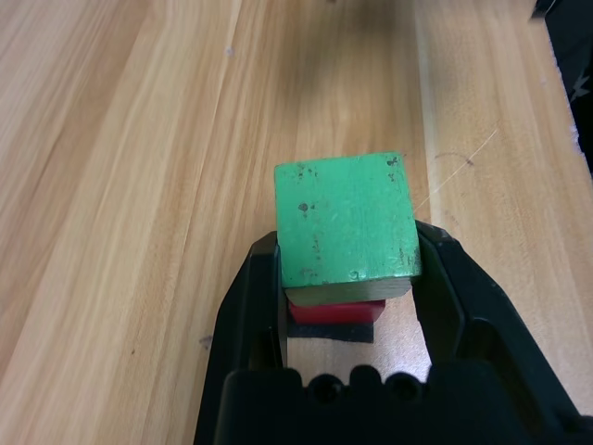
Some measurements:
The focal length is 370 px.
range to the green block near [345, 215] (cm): 11
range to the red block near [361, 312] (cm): 17
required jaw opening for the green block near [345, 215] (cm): 4
